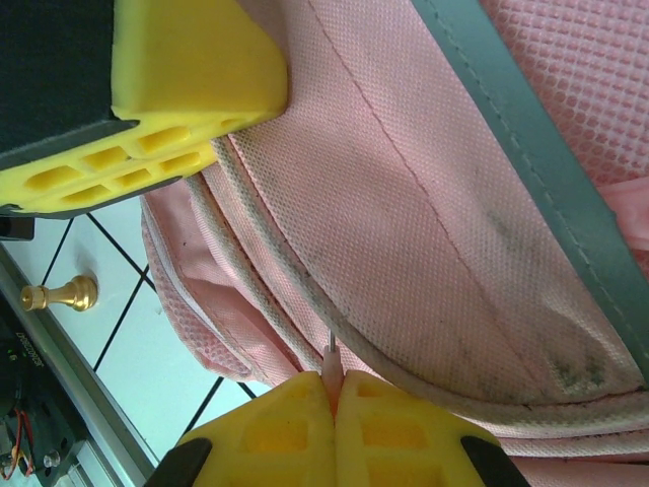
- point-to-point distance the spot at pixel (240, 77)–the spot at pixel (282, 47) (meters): 0.020
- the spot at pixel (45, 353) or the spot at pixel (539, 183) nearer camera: spot at pixel (539, 183)
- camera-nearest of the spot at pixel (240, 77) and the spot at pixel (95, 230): spot at pixel (240, 77)
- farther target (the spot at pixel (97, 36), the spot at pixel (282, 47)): spot at pixel (282, 47)
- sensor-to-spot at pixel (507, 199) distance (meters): 0.073
